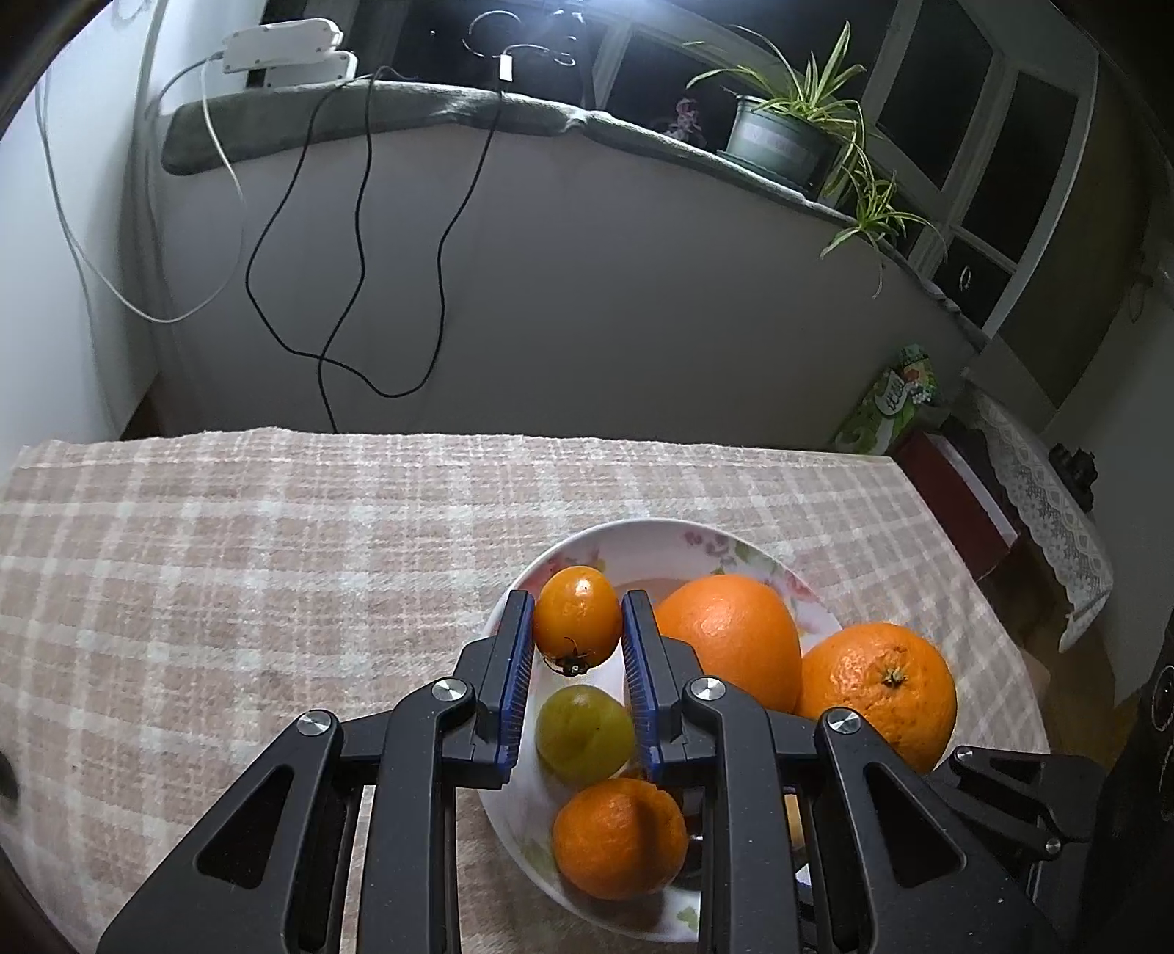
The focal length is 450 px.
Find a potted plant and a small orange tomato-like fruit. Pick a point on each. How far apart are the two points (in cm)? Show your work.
Potted plant: at (786, 125), depth ≈ 39.9 cm
Small orange tomato-like fruit: at (577, 617), depth ≈ 10.7 cm
Offset in the image plane ≈ 57.5 cm
Depth offset = 39.9 - 10.7 = 29.2 cm
Distance = sqrt(offset in the image plane^2 + depth offset^2) = sqrt(57.5^2 + 29.2^2) = 64.5 cm
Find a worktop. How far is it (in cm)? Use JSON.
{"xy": [221, 588], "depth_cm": 14.8}
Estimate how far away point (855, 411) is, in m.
0.807
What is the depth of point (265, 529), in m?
0.174
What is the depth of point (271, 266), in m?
0.329
